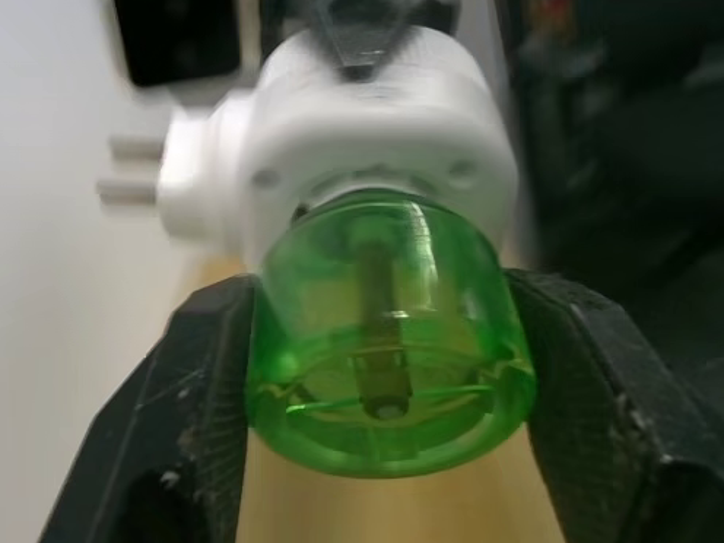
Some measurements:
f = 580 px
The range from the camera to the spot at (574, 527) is 7.6 cm.
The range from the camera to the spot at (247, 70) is 19.3 cm.
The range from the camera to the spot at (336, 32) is 10.5 cm.
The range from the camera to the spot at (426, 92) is 9.9 cm.
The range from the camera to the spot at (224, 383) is 7.1 cm.
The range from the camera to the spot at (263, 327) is 8.4 cm.
